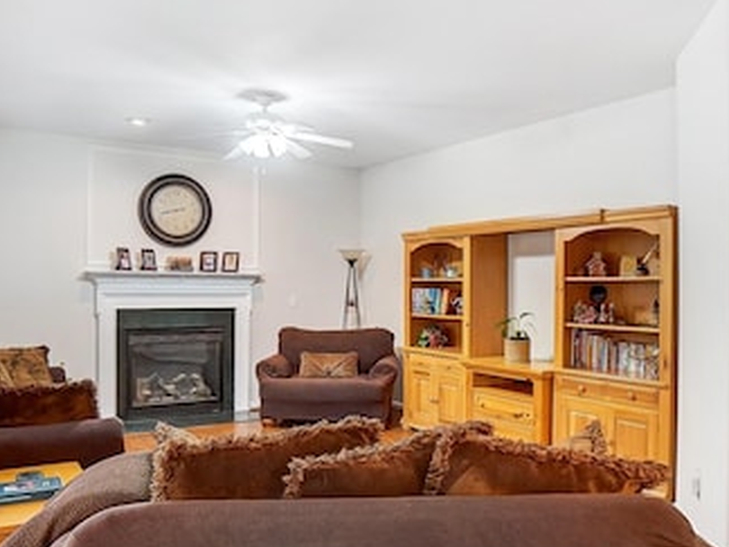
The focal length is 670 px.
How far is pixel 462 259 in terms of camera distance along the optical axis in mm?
5553

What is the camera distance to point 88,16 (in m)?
3.30

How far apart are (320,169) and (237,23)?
147 inches

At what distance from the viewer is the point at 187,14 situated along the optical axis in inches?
128

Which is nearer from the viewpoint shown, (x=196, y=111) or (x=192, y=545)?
(x=192, y=545)

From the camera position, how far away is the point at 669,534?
131 centimetres

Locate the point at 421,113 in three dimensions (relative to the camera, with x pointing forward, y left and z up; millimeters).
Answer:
(5054, -442, 1199)

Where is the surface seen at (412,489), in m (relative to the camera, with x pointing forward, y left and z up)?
(1.49, -0.11, -0.49)

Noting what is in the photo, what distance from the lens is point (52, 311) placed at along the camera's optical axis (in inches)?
229

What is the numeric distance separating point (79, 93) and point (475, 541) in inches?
170

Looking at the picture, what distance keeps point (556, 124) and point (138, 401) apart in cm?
437

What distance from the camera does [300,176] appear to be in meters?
6.97

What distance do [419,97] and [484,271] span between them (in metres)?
1.58

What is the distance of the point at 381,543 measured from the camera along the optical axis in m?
1.23

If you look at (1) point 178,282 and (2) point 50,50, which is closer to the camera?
(2) point 50,50

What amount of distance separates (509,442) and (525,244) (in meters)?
4.07

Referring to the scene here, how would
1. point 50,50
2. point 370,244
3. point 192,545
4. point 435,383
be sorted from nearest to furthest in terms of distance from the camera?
point 192,545, point 50,50, point 435,383, point 370,244

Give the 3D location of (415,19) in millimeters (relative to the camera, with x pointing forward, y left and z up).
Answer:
(3273, -253, 1231)

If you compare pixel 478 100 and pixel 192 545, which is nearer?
pixel 192 545

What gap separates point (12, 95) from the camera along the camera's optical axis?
185 inches

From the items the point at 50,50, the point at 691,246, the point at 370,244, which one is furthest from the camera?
the point at 370,244

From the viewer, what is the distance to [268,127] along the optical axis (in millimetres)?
4559

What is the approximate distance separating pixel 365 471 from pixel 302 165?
5.77m
